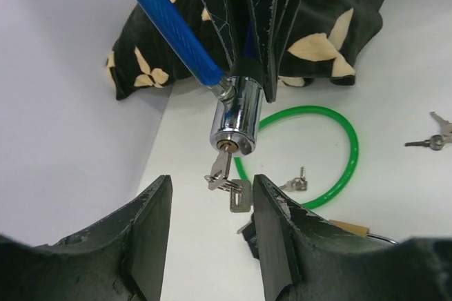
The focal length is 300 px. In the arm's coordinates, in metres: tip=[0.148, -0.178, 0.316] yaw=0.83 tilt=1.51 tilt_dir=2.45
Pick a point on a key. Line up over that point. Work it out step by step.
Key: at (434, 142)
Spot straight below the gripper: (212, 180)
Error right in the picture ~ 0.088 m
Error up in the picture ~ 0.138 m
Picture right, in the arm's axes = (cos(yaw), sin(yaw)) = (cos(0.83), sin(0.83)) = (0.675, 0.738)
Picture up, in the arm's axes = (-sin(yaw), cos(yaw)) = (-0.738, 0.675)
Move = error right * picture right + error up * picture up = 0.088 * (0.675, 0.738) + 0.138 * (-0.738, 0.675) = (-0.042, 0.158) m
Goal = tip + move = (0.148, -0.178) + (-0.042, 0.158) = (0.106, -0.020) m
Distance to move = sqrt((-0.042)**2 + 0.158**2) = 0.163 m
Lined up already (within 0.02 m)? 0.163 >= 0.02, so no
